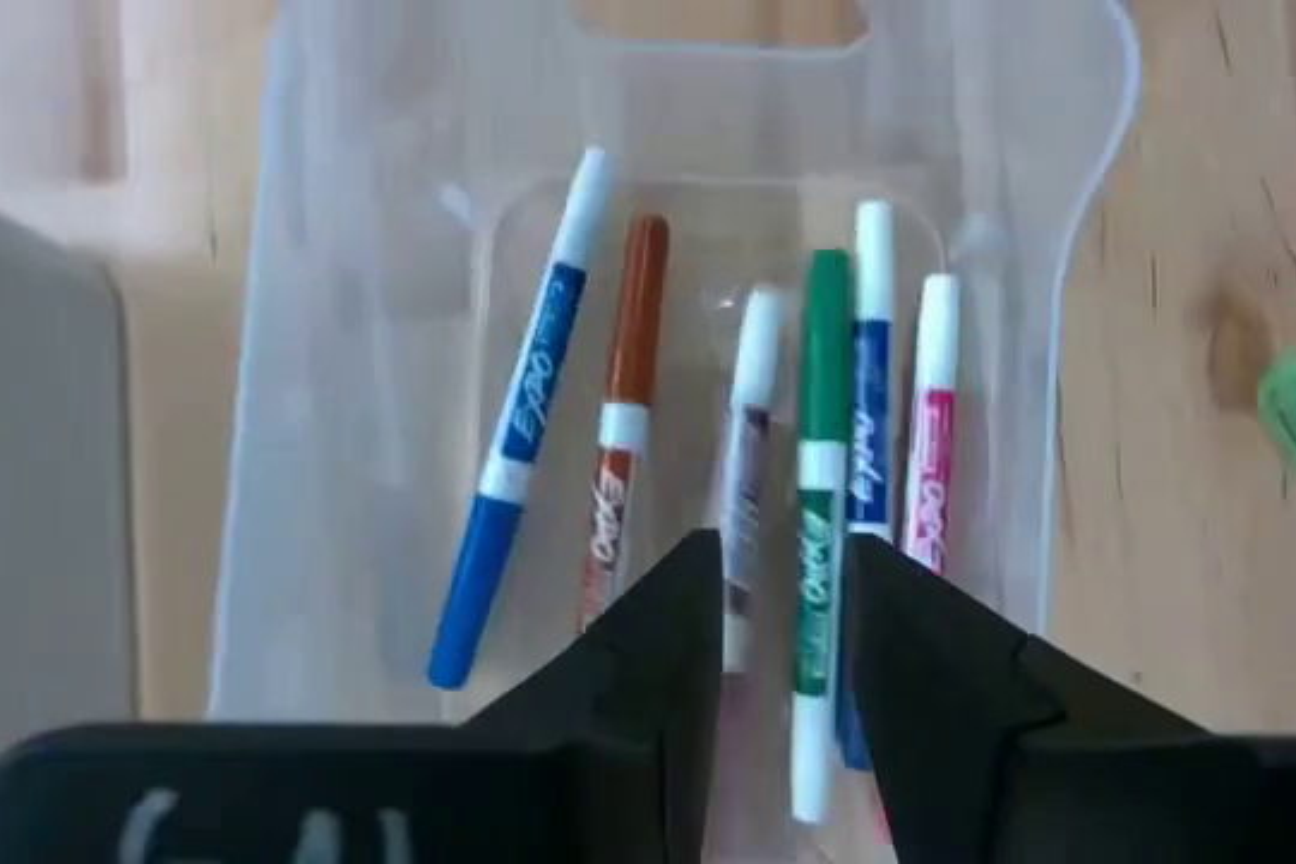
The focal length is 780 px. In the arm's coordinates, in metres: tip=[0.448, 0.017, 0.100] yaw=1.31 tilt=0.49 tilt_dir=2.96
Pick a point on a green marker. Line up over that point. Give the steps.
Green marker: pixel (817, 483)
Where the gripper would land: (782, 566)
Error right in the picture ≈ 0.008 m
Error up in the picture ≈ 0.020 m
Picture right, in the arm's axes = (cos(yaw), sin(yaw)) = (cos(1.31), sin(1.31)) = (0.258, 0.966)
Picture up, in the arm's axes = (-sin(yaw), cos(yaw)) = (-0.966, 0.258)
Move = error right · picture right + error up · picture up = 0.008 · (0.258, 0.966) + 0.020 · (-0.966, 0.258) = (-0.017, 0.013) m
New position = tip + move = (0.448, 0.017) + (-0.017, 0.013) = (0.431, 0.030) m
Distance to move = √((-0.017)² + 0.013²) = 0.021 m
Lined up already (within 0.02 m)? 0.021 ≥ 0.02, so no
